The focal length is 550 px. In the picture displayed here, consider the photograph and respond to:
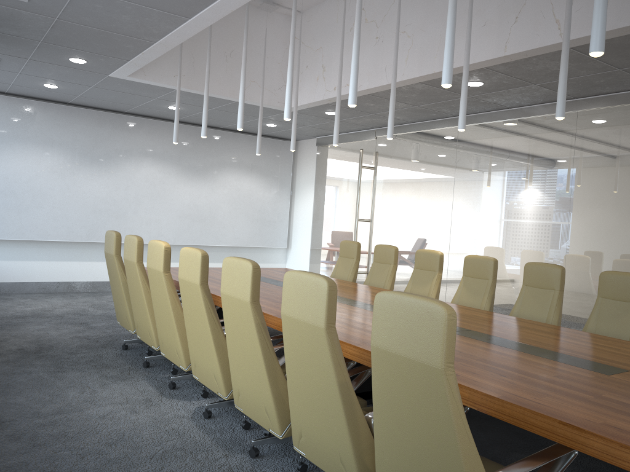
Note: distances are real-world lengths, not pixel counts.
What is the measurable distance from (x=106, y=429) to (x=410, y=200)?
266 inches

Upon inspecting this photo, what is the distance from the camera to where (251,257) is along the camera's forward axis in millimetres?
12475

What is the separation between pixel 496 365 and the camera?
10.6ft

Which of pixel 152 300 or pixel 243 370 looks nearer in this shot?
pixel 243 370

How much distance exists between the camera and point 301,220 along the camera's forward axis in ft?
41.2

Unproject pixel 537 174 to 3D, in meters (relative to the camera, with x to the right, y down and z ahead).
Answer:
(3.11, -0.86, 7.63)

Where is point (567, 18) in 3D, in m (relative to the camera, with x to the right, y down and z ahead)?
(2.00, -1.73, 4.33)

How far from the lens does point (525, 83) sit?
21.6 feet

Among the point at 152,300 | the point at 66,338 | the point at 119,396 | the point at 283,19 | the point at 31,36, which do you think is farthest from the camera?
the point at 283,19

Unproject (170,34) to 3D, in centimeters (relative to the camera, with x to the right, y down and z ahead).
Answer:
(-149, -208, 562)

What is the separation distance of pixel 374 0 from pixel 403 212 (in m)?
3.78

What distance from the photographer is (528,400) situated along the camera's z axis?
8.59ft

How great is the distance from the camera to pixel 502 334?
167 inches

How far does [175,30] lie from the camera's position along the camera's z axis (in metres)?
5.48

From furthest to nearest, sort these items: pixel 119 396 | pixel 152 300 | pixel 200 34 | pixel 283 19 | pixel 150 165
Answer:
pixel 150 165
pixel 283 19
pixel 200 34
pixel 152 300
pixel 119 396

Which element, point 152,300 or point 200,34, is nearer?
point 152,300

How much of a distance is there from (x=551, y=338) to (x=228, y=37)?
649cm

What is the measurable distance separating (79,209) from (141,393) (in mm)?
6154

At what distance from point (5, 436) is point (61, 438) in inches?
15.1

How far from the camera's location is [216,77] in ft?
27.3

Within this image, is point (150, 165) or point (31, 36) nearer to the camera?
point (31, 36)

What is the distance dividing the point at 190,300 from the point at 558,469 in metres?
2.84

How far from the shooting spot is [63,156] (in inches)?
390
